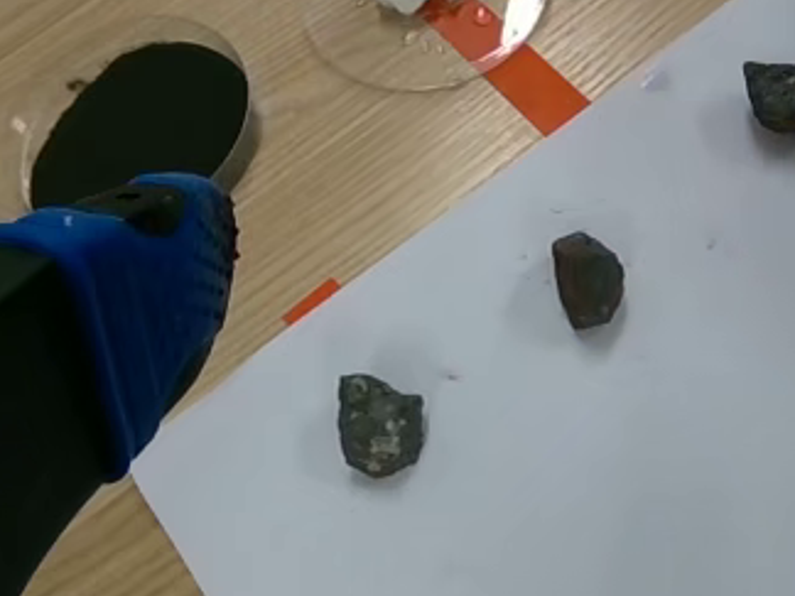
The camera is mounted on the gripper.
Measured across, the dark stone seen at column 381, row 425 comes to 0.024 m.
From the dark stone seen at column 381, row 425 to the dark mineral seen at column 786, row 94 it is 0.155 m.
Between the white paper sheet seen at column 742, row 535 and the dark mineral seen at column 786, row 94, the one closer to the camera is the white paper sheet.
